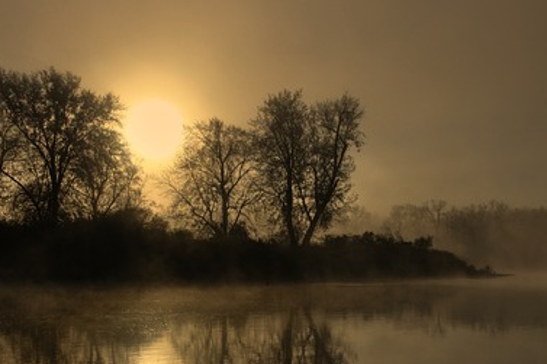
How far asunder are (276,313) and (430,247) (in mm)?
41503

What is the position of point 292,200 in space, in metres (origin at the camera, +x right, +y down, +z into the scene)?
(1.45, 1.49, 54.80)

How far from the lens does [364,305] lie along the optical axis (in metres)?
26.6

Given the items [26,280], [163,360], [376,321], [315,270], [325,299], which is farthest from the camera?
[315,270]

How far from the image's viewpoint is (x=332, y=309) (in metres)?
24.7

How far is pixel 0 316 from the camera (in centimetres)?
2240

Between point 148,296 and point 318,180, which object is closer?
point 148,296

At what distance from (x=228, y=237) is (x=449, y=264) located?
1946 cm

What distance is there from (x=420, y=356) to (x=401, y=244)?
44.5 m

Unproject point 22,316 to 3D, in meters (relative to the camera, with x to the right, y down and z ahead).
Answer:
(-8.21, 4.41, 22.36)

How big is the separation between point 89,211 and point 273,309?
2693 centimetres

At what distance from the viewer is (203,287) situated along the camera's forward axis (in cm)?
4111

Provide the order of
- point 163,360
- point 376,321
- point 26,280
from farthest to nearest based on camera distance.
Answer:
point 26,280
point 376,321
point 163,360

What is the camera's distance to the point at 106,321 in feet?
69.8

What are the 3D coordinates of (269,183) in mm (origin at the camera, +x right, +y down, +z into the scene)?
(-358, 135, 55024)

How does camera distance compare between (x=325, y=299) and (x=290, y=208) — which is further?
(x=290, y=208)

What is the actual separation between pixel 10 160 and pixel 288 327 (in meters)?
34.4

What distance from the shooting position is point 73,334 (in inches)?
699

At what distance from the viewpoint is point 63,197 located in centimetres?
4774

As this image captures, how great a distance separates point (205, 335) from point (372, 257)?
126 feet

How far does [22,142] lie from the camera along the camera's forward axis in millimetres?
47375

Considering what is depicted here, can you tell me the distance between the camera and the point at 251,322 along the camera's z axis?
20519 mm

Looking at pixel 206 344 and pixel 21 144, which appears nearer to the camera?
pixel 206 344
